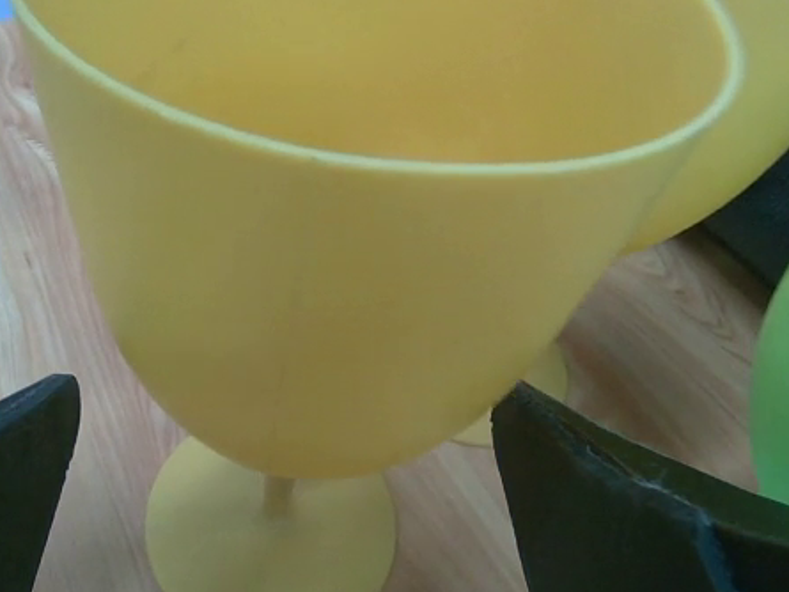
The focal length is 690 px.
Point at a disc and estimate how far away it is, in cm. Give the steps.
Location: (265, 584)
Endpoints: (146, 531), (386, 577)
Apparent span = √((386 - 146)² + (577 - 531)²) = 244 px
True span ≈ 7.1 cm
Distance from the camera = focal length · true span / apparent span = 690 · 7.1 / 244 = 20.1 cm
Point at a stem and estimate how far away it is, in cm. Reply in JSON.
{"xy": [279, 498], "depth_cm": 20.4}
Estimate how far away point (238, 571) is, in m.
0.194
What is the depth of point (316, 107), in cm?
12.9
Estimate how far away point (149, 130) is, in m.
0.060
